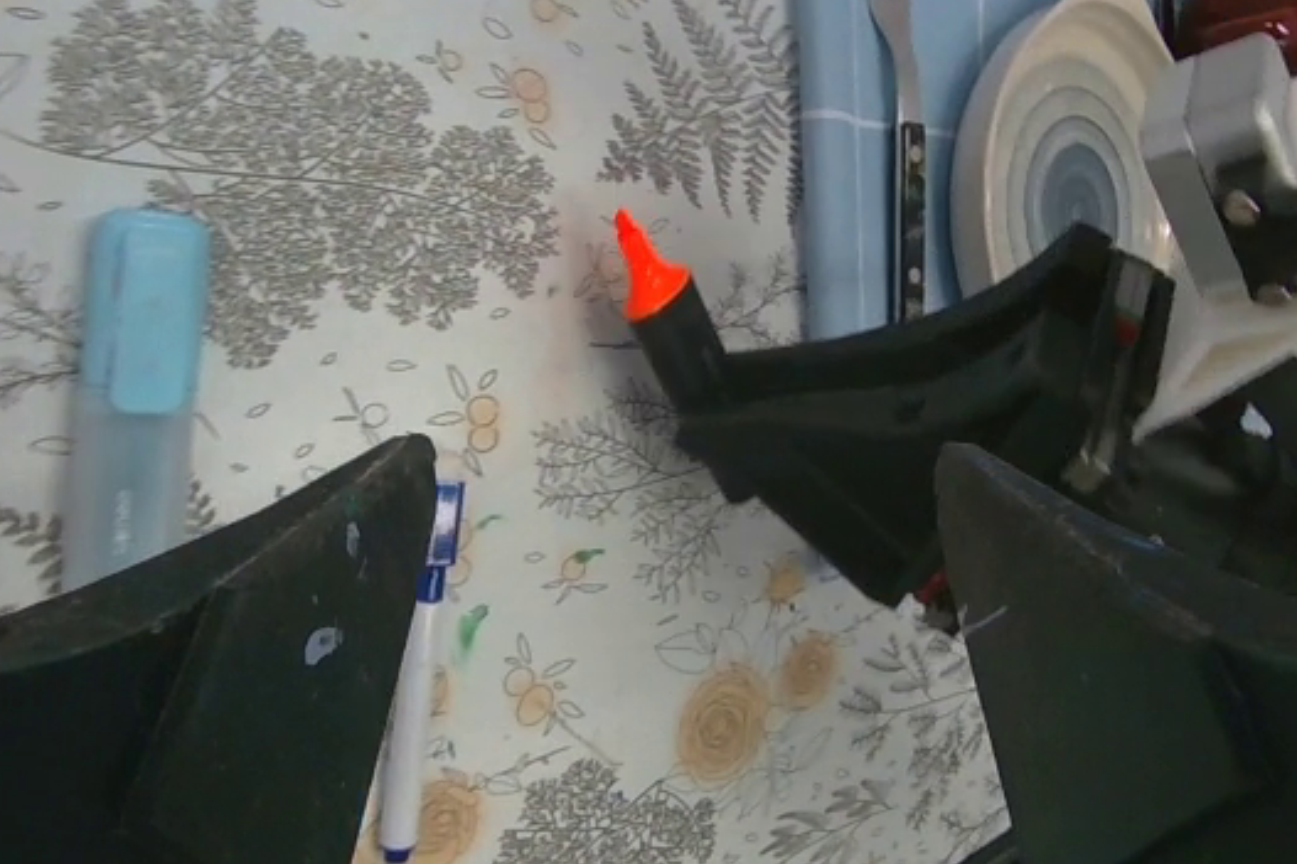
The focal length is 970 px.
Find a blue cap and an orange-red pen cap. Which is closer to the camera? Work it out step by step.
Blue cap: pixel (146, 306), depth: about 20.8 cm
Orange-red pen cap: pixel (658, 281), depth: about 26.6 cm
Comparison: 20.8 < 26.6
Answer: blue cap
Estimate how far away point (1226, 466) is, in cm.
20.9
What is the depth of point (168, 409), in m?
0.212
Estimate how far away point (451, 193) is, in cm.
26.9
